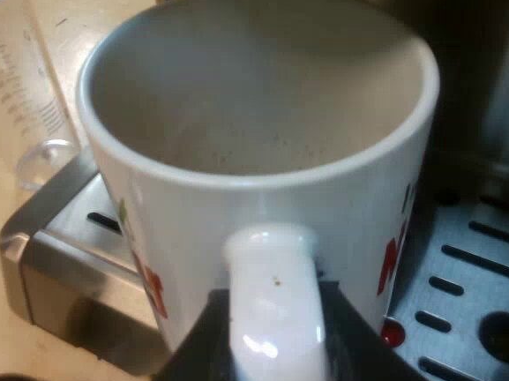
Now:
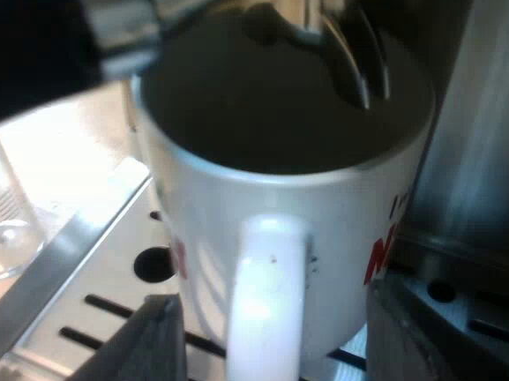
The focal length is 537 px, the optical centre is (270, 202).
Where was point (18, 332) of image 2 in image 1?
[52, 217]
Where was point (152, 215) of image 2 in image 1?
hidden
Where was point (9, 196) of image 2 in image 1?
[52, 108]
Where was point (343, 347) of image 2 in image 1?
hidden
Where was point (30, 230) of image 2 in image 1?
[72, 149]
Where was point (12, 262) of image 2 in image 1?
hidden
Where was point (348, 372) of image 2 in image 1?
hidden
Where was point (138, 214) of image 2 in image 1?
hidden
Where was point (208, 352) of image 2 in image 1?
hidden
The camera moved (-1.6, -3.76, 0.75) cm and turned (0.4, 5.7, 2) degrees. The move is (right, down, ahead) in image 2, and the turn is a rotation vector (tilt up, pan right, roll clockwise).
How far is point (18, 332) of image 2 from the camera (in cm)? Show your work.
Match in image 1: (52, 217)
Lens distortion: small
Corrected for the turn = (52, 217) rotated by (-0.4, -5.7, -2) degrees = (-12, 230)
Shift in y = 230 - 332 = -102 px
Pixels from centre = 230 - 202 = 28 px
Depth = (focal length * move down - pixels from centre * move ahead) / shift = (537 * (-3.76) - 28 * 0.75) / (-102) = (-2019.12 - 21) / (-102) = -2040.12 / (-102) = 20.0 cm
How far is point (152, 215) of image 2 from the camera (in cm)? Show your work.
Match in image 1: hidden, so can't triangulate
Depth by eye: about 24.0 cm
